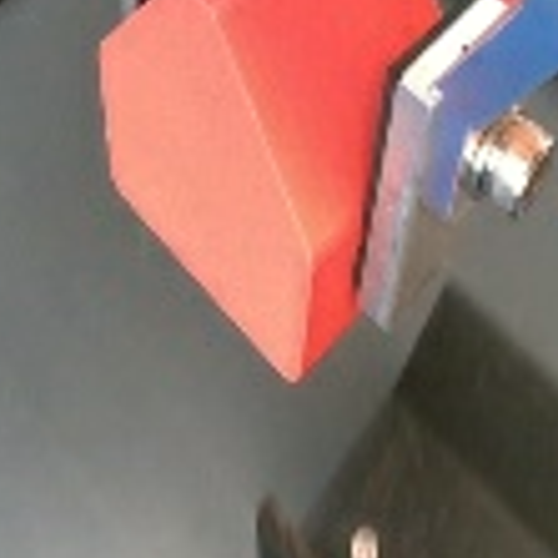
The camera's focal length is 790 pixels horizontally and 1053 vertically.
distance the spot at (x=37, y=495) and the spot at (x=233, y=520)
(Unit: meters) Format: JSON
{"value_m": 0.078}
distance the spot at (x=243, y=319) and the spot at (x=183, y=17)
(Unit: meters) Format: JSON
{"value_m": 0.043}
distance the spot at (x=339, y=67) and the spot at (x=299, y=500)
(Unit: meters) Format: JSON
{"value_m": 0.195}
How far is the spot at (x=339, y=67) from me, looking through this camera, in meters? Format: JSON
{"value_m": 0.128}
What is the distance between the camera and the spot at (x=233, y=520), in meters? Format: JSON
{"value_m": 0.299}
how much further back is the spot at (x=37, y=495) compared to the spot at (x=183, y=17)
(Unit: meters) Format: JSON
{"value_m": 0.180}
